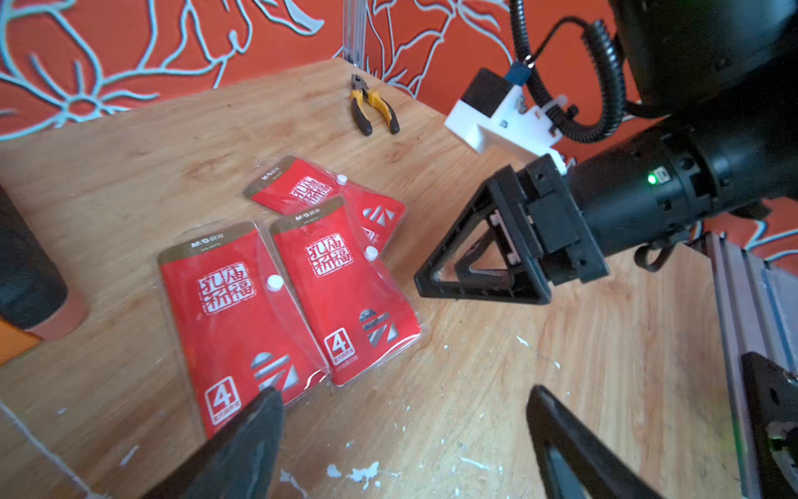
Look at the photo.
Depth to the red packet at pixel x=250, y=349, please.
Around 7.9 inches

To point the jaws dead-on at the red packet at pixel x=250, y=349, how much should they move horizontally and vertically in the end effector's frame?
Left 4.3 inches, down 2.7 inches

